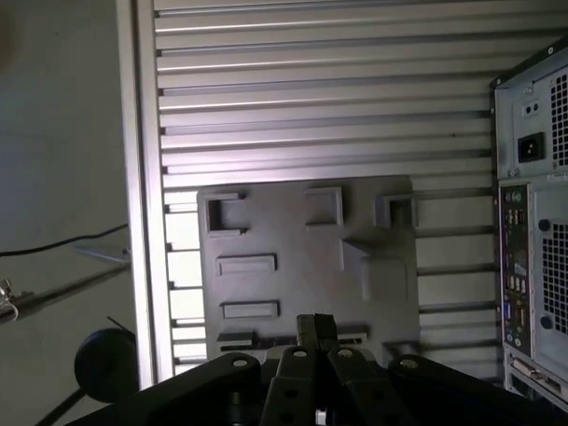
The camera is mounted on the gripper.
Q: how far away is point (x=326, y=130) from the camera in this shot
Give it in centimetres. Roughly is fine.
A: 37
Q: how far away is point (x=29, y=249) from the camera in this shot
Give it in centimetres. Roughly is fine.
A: 119
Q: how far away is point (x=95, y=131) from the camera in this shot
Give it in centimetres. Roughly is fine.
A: 118
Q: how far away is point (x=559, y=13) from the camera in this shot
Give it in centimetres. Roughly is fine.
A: 37
